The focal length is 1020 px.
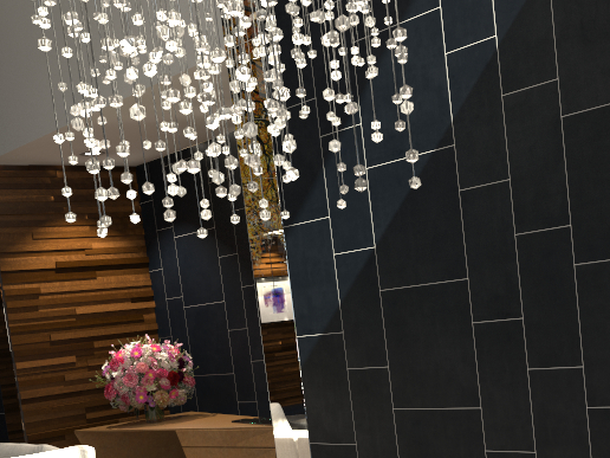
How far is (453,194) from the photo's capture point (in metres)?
4.43

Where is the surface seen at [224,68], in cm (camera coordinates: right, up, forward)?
(-44, 86, 597)

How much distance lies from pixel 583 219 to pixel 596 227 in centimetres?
7

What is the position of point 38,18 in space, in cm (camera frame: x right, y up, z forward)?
(-87, 67, 364)

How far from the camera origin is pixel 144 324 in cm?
871

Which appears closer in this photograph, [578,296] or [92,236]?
[578,296]

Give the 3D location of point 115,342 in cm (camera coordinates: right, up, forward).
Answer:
(-156, -94, 852)

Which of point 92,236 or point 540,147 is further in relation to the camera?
point 92,236

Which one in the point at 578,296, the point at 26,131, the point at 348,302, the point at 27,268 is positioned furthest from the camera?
the point at 27,268

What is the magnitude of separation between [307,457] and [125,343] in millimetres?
3658

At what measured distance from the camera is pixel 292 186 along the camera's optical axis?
526cm

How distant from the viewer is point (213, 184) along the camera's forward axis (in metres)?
8.05

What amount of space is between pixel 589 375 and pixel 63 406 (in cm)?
528

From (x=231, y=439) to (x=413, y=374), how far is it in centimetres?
232

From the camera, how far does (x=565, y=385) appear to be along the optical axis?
3.97 m

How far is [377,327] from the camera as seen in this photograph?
4810 mm

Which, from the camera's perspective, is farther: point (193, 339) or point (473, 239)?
point (193, 339)

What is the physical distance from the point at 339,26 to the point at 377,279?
1735 mm

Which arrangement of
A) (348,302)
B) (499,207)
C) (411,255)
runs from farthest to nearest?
(348,302) → (411,255) → (499,207)

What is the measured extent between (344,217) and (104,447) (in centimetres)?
388

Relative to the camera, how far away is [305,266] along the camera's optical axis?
520cm

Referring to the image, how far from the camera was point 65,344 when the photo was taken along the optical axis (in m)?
8.23

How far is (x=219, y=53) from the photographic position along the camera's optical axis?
3.14 meters
